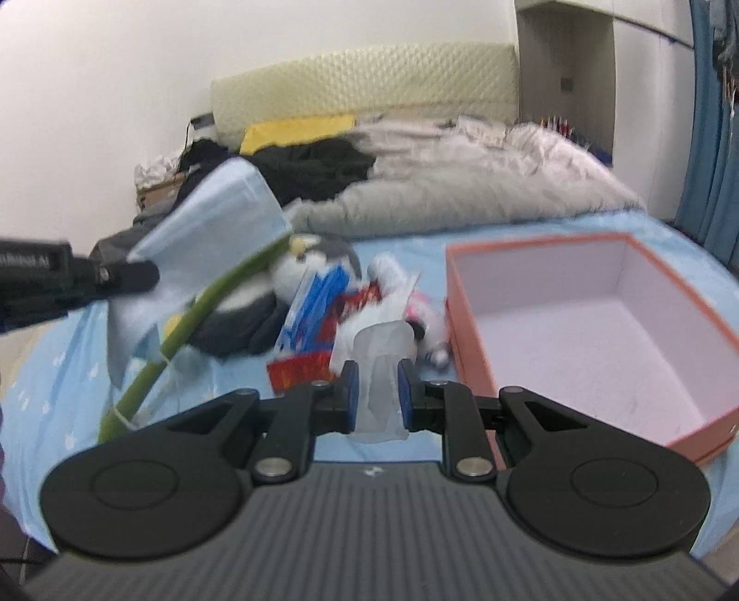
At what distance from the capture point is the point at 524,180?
800mm

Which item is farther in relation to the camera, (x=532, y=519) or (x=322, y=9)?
(x=322, y=9)

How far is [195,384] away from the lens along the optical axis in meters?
0.434

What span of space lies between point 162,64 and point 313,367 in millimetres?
2360

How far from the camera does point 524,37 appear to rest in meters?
1.493

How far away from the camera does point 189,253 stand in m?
0.192

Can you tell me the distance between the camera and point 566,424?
0.228ft

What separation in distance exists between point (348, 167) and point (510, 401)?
90.2 centimetres

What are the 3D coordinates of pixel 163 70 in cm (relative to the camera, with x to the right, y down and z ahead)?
(-140.0, -141.6, 160.4)

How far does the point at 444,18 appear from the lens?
1510 mm

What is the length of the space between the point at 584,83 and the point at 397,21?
3.854ft

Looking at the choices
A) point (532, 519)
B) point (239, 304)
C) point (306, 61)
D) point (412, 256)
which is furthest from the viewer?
point (306, 61)

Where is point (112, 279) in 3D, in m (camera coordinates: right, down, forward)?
(-0.131, -0.003, 0.134)

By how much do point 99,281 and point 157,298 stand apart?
0.055 meters

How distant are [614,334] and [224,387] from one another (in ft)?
1.851

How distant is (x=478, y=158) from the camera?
936mm

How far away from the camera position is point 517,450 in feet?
0.222

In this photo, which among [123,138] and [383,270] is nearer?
[383,270]

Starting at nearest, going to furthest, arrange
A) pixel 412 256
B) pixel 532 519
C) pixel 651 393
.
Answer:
pixel 532 519, pixel 651 393, pixel 412 256

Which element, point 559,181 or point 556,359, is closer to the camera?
point 556,359

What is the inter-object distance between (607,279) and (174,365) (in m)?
0.708

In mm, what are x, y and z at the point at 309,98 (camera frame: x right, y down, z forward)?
(-379, -1072, 1735)

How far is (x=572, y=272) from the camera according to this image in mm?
461
